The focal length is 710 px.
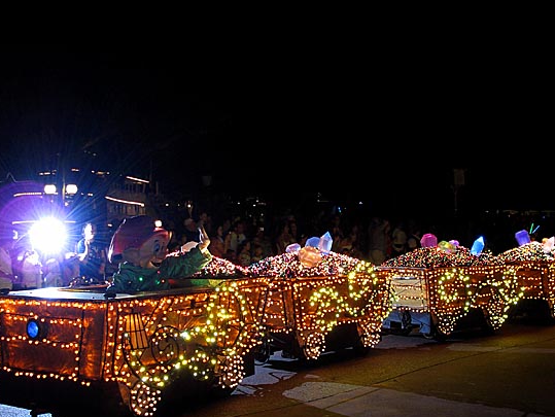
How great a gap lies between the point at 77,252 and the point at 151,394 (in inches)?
275

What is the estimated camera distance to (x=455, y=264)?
450 inches

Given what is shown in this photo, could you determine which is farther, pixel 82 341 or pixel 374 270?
pixel 374 270

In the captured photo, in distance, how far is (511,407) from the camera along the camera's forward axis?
6909mm

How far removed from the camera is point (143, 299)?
6416mm

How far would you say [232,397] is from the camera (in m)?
7.60

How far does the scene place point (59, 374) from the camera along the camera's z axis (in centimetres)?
630

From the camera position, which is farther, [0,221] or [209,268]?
[0,221]

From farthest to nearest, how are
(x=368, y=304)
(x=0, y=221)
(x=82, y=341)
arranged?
(x=0, y=221)
(x=368, y=304)
(x=82, y=341)

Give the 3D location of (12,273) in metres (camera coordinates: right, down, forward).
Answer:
(-4.38, 1.08, 11.71)

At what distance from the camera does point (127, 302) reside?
20.6ft

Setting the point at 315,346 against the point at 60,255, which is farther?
the point at 60,255

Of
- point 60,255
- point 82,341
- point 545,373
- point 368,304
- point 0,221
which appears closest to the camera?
point 82,341

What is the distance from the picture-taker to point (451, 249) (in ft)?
38.9

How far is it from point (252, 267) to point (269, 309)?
0.88m

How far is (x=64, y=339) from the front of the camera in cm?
629

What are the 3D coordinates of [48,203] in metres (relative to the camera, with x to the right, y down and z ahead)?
(-4.62, -0.10, 14.39)

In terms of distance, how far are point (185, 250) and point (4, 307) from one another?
234cm

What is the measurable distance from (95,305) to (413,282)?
6.38 m

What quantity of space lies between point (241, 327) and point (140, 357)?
1479 millimetres

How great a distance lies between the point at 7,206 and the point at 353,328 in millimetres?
9778

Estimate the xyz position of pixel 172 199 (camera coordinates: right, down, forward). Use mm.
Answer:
(-2792, -238, 18870)

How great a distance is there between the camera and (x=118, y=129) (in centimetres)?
1643
